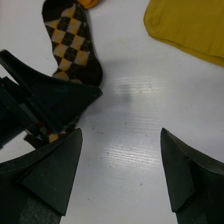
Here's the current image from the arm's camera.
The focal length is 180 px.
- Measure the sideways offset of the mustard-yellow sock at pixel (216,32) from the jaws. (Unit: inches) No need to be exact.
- Right 5 inches.
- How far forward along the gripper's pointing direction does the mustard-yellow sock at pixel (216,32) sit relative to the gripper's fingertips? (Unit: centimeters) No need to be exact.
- 15 centimeters.
